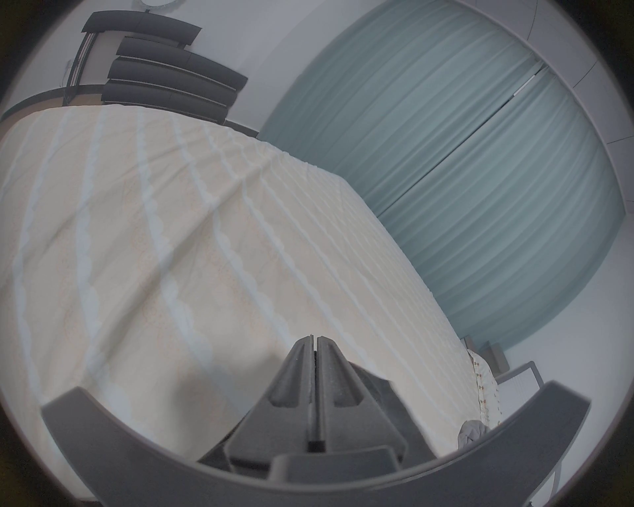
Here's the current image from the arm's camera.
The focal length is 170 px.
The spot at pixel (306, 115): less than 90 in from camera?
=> yes
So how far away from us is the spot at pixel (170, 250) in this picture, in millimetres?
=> roughly 127 mm
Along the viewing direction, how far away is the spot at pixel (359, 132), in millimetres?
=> roughly 1172 mm
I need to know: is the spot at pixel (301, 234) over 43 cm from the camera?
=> no
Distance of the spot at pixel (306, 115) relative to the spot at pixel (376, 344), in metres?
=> roughly 1.841 m
